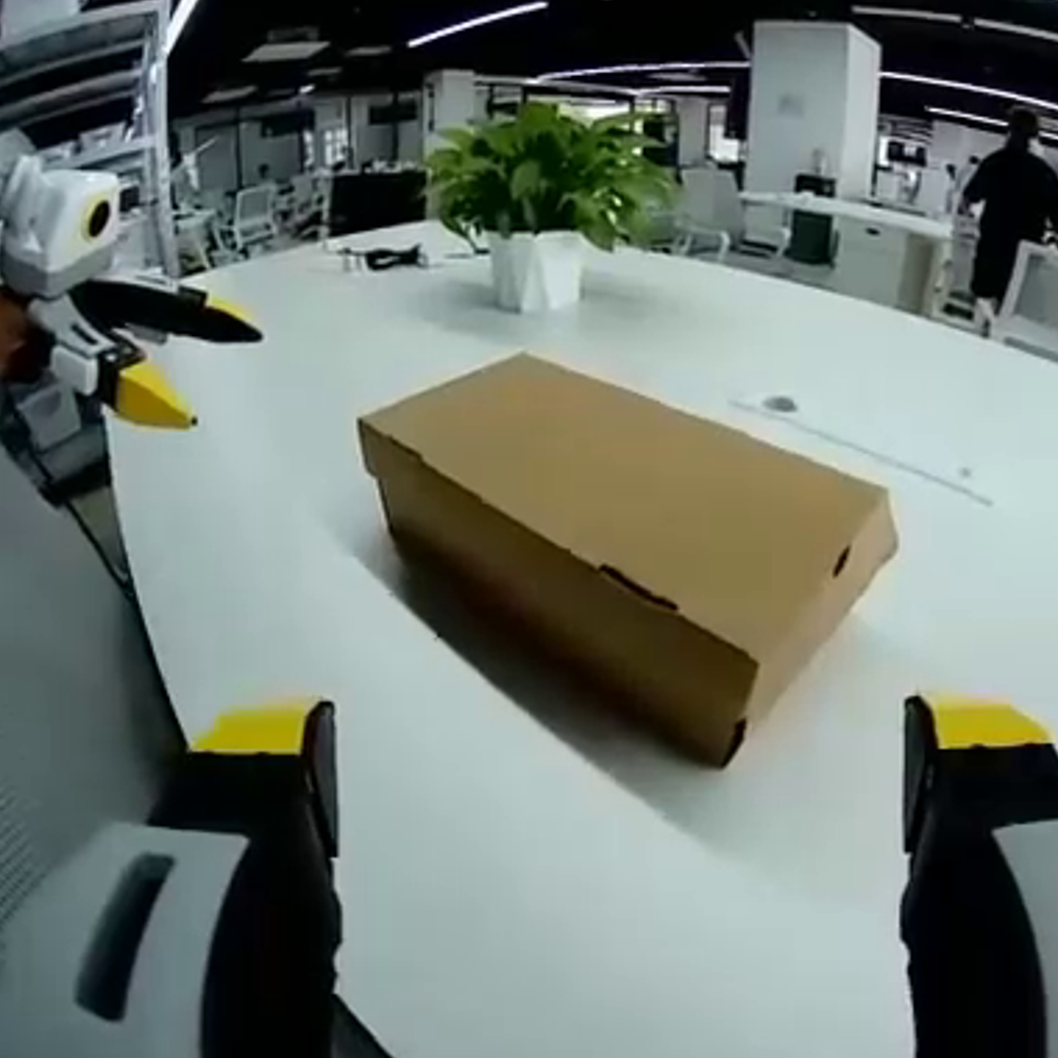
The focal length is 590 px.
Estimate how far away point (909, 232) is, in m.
2.749
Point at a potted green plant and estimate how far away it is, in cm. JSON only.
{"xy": [544, 182], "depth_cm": 76.1}
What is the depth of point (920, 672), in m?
0.303
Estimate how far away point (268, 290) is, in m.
1.081
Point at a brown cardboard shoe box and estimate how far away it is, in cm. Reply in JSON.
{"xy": [666, 549], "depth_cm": 26.3}
